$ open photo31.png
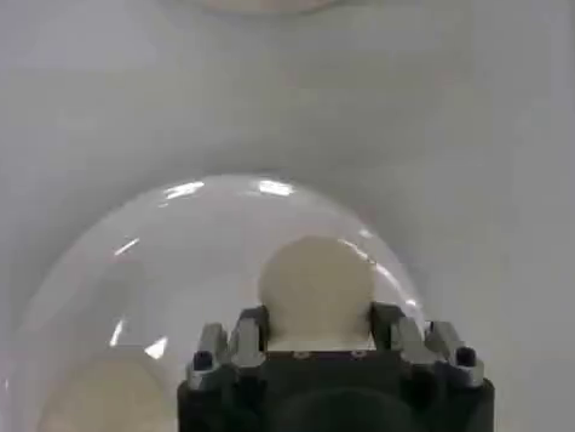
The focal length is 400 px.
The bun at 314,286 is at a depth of 195 millimeters.
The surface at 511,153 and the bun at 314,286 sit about 263 millimeters from each other.
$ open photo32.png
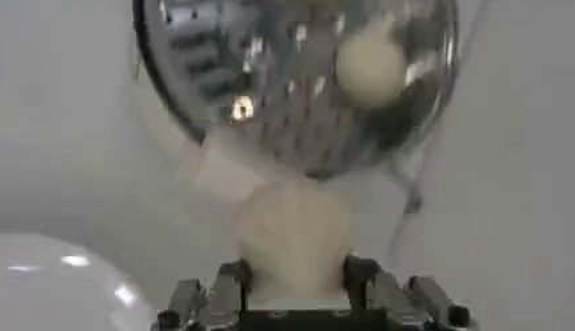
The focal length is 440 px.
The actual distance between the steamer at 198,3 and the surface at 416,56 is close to 216 millimeters.
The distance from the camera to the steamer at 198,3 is 388 millimeters.
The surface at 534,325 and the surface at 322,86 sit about 292 millimeters from each other.
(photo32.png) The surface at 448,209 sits 567 millimeters from the camera.
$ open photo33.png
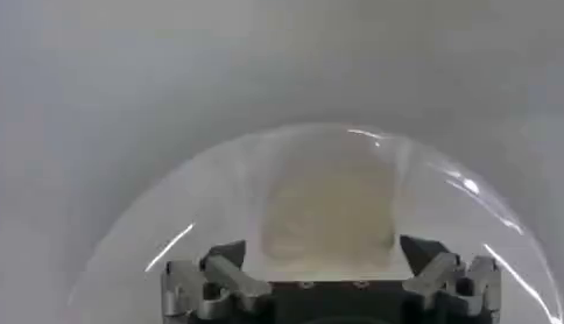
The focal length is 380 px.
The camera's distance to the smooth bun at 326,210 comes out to 235 millimeters.
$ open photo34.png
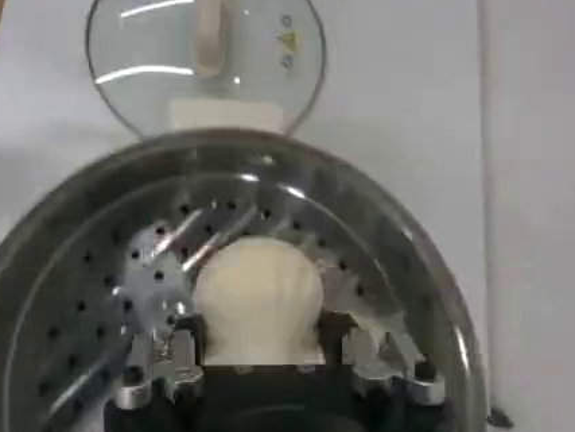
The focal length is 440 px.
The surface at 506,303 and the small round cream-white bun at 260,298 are 413 millimeters apart.
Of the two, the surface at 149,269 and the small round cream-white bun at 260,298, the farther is the surface at 149,269.
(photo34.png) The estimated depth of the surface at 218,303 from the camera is 193 millimeters.
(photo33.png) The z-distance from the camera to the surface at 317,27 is 242 millimeters.
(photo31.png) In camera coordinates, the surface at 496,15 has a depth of 357 millimeters.
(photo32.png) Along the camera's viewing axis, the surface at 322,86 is 432 millimeters out.
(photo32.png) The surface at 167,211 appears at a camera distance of 495 millimeters.
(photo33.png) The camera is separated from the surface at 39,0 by 245 millimeters.
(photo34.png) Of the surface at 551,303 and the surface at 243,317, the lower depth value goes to the surface at 243,317.
